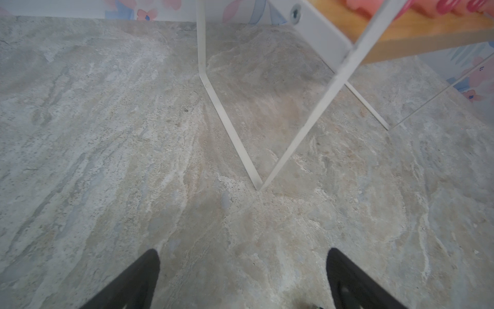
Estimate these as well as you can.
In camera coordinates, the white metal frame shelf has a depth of 0.075 m.
